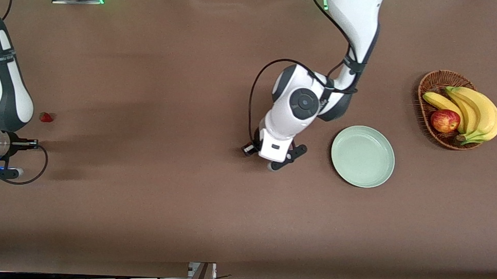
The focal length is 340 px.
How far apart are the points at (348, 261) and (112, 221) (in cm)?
70.1
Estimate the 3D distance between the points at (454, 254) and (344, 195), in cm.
34.3
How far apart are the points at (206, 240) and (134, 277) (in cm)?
22.9
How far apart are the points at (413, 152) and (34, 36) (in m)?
1.356
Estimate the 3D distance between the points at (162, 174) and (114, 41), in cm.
51.5
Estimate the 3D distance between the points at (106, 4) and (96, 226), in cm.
79.5
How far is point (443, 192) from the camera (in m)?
1.035
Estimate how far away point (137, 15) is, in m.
1.236
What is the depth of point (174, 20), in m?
1.228
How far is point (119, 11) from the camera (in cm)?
124.6
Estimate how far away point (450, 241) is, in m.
0.988
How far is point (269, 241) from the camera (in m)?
0.987
